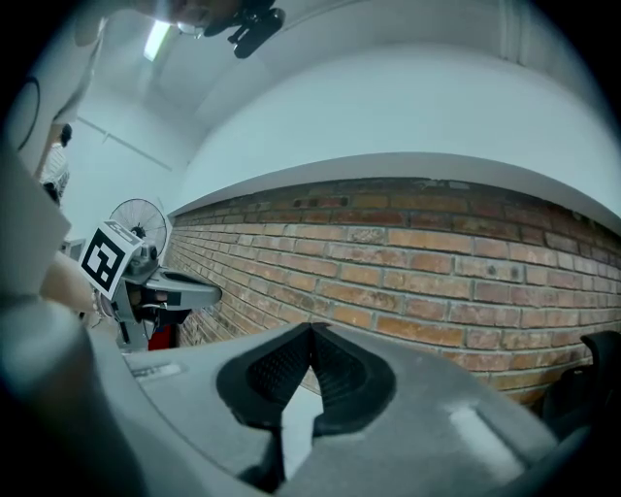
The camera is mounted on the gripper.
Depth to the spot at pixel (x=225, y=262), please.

0.704 m

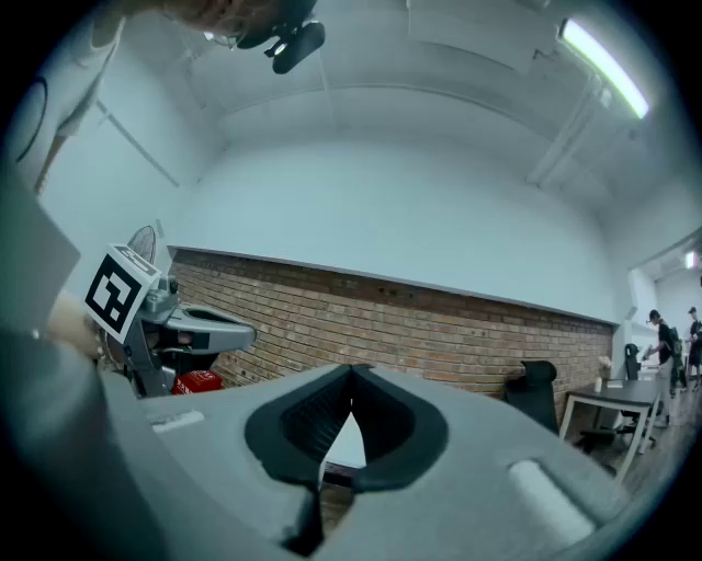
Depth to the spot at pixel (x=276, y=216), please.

1.139 m

